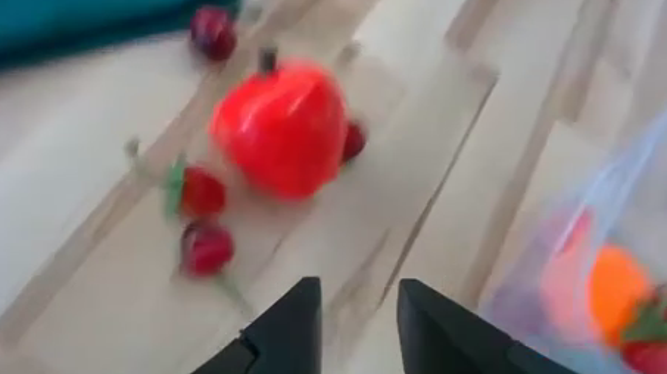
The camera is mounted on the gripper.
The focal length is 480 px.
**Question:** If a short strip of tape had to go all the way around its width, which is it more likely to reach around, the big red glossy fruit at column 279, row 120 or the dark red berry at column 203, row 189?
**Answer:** the dark red berry

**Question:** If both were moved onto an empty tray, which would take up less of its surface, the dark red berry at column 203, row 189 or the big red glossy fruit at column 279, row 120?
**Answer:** the dark red berry

